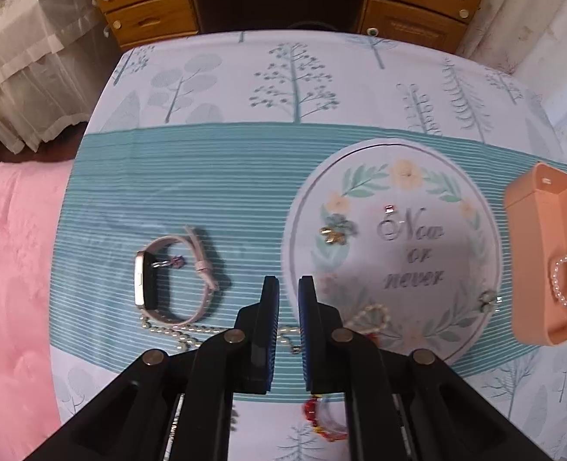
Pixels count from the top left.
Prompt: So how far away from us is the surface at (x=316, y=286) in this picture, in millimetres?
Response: It's roughly 192 mm from the lens.

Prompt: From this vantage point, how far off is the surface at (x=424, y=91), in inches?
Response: I'd estimate 9.5 in.

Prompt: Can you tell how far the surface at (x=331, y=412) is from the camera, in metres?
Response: The depth is 0.165 m.

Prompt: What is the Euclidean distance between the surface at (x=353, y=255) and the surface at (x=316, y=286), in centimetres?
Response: Around 3.7 cm, point to point.

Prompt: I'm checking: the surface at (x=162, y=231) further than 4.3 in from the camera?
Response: yep

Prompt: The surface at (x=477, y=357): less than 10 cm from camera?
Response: nope

